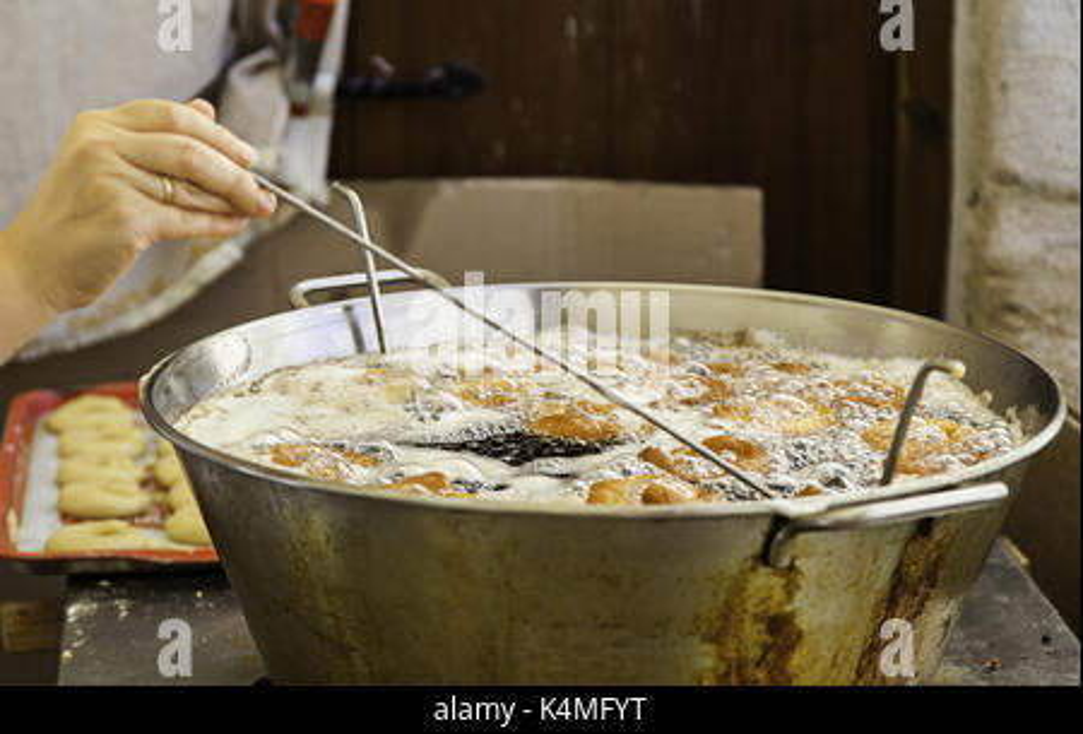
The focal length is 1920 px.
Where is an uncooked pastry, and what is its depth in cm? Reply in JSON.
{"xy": [97, 537], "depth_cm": 169.4}
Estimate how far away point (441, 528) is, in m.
1.103
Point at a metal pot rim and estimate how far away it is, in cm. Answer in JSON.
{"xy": [624, 513], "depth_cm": 107.6}
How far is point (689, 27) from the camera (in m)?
2.540
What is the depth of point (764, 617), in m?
1.130
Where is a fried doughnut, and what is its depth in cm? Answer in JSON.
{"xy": [780, 415], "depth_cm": 135.5}
